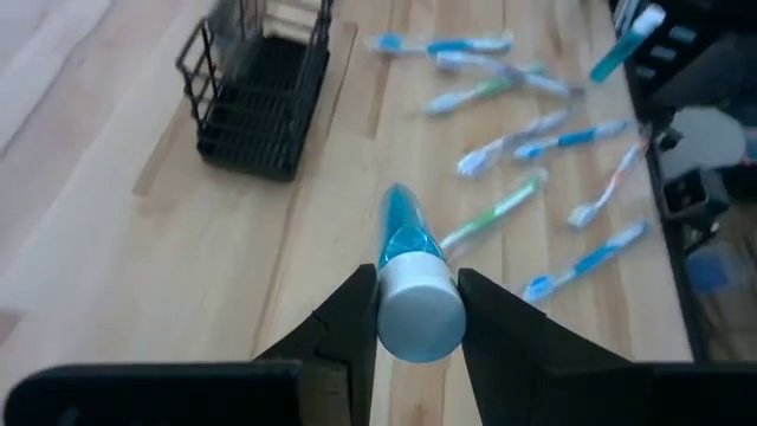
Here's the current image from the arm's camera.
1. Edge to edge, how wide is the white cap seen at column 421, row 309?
1.9 cm
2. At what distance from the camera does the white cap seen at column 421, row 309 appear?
8.7 cm
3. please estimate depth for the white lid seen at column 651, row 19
39.0 cm
